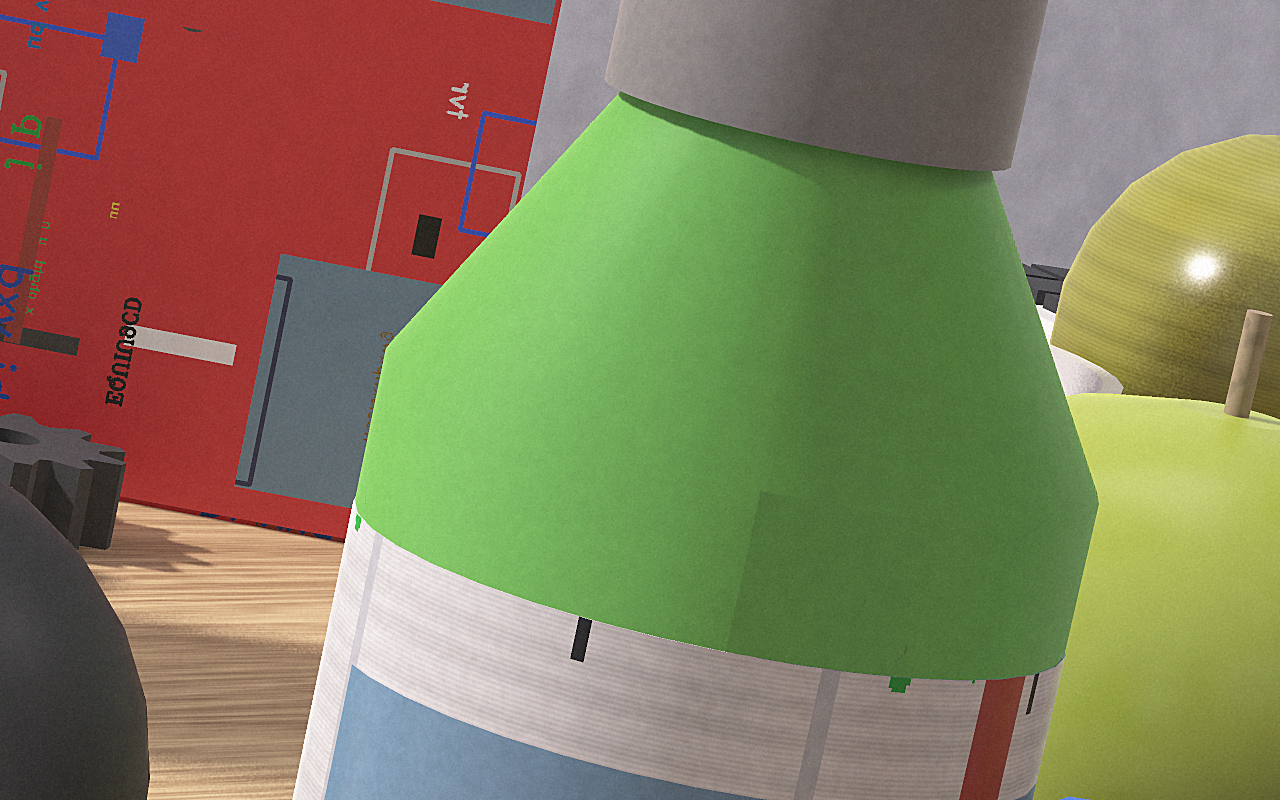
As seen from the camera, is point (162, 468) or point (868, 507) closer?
point (868, 507)

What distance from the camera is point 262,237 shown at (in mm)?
680

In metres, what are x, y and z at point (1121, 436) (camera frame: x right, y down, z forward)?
(0.045, 0.003, 0.470)

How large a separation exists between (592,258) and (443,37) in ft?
1.09

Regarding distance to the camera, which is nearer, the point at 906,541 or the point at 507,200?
the point at 906,541

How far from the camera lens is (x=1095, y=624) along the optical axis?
45.3 cm

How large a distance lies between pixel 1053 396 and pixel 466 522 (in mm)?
44

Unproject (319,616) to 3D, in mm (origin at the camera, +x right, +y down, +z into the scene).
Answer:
(-41, 28, 641)

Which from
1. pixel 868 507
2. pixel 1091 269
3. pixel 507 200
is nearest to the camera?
pixel 868 507

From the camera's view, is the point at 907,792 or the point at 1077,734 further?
the point at 1077,734

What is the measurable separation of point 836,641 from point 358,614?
3.7 cm

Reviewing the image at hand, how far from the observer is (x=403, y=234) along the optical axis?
68.1 centimetres

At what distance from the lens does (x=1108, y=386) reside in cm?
75.0

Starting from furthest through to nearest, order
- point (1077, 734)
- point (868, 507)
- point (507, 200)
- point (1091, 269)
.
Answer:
point (1091, 269), point (507, 200), point (1077, 734), point (868, 507)

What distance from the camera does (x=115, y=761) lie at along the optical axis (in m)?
0.41

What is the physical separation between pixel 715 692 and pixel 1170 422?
0.468 feet

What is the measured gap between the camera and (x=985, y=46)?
34.9cm

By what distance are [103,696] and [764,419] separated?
3.42 inches

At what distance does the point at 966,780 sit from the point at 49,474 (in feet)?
1.02

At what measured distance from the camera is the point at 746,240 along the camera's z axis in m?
0.34

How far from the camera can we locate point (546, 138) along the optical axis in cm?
493.2

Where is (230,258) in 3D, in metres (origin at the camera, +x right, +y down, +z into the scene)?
(-0.056, -0.019, 0.680)

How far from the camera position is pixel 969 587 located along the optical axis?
34.5 cm
